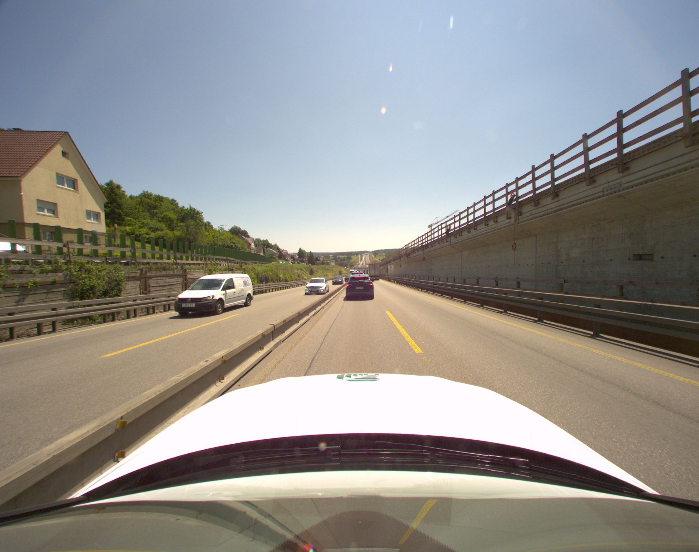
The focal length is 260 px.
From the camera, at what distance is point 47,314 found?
8.04m

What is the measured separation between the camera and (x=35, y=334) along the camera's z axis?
8020 millimetres

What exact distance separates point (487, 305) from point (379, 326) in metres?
7.94

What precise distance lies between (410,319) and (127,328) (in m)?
9.37

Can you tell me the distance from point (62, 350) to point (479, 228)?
1962 centimetres

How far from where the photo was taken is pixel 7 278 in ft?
25.6

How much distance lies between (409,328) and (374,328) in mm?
975

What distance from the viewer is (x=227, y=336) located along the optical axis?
23.0 ft

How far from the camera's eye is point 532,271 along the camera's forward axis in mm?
13756

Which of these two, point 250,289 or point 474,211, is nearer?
point 250,289

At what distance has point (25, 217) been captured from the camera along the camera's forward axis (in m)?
20.6

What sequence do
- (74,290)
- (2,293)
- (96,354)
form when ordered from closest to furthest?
1. (96,354)
2. (2,293)
3. (74,290)

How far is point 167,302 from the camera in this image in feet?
42.8

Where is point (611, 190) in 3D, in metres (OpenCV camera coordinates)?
(8.24, -2.65, 8.40)

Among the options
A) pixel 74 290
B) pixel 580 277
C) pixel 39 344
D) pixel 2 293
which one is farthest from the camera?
pixel 580 277

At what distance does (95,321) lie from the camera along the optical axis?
1013cm

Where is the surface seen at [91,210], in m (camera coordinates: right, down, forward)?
(-26.60, -6.34, 26.44)

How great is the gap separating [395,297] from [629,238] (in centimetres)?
1115

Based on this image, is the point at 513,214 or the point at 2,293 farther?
the point at 513,214

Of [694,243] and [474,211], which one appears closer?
[694,243]

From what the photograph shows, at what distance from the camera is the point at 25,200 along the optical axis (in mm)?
20635

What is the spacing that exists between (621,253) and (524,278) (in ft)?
11.4

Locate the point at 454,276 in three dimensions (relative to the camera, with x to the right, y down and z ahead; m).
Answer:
(8.22, 0.19, 21.52)
